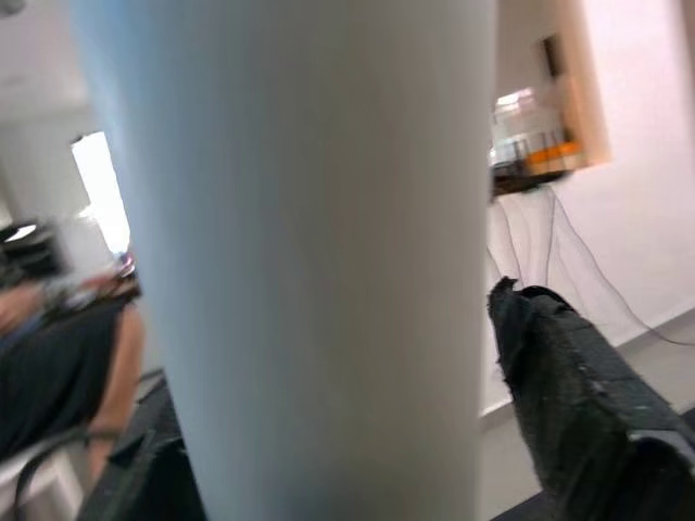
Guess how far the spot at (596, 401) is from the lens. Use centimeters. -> Roughly 6.4 cm.
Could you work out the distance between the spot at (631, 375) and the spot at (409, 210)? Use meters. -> Around 0.046 m.
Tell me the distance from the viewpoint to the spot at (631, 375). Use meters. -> The spot at (631, 375) sits about 0.067 m away.
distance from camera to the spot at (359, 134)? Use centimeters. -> Maybe 4.5 cm.
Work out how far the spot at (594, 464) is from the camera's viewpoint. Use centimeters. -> That's 6.2 cm.
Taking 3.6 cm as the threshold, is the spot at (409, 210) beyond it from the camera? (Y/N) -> Y
